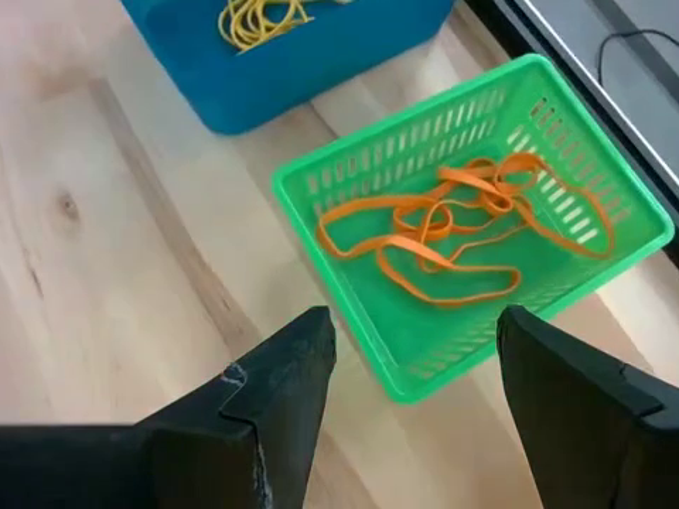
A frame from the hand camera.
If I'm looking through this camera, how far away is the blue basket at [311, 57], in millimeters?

Approximately 238 mm.

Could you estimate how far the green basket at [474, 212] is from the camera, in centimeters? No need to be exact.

25 cm or so.

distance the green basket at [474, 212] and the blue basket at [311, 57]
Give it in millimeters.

Roughly 119 mm in a straight line.

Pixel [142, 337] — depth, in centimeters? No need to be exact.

Pixel [142, 337] sits about 24 cm away.

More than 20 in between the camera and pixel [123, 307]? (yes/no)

No

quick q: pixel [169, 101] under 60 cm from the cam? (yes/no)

Yes

